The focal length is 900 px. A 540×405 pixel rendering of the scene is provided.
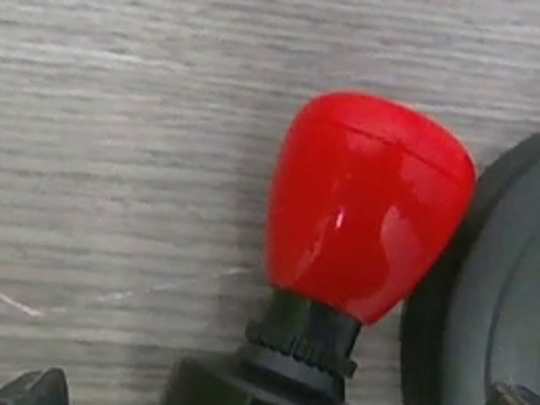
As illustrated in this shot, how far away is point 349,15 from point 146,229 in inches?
2.38

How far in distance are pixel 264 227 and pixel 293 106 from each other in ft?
0.083

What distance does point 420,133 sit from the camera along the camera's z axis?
15.5cm

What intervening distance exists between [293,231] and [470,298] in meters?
0.039

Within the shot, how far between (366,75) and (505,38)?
3.1cm

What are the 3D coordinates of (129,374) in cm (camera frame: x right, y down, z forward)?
(-2.8, 3.4, 17.6)

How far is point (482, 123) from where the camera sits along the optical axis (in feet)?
0.625

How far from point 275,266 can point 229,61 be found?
47mm

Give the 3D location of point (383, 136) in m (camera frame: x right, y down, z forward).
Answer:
(0.019, -0.011, 0.155)

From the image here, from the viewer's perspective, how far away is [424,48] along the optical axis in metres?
0.190

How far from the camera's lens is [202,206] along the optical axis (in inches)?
7.13

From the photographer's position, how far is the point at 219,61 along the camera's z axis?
0.184m

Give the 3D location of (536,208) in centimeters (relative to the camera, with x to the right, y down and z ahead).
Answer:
(5.2, 0.1, 17.4)

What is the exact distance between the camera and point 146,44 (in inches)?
7.18

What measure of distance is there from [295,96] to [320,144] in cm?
3.0

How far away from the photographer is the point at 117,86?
0.593 ft

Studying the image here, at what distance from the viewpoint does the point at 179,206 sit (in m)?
0.181

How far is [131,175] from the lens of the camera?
0.180m
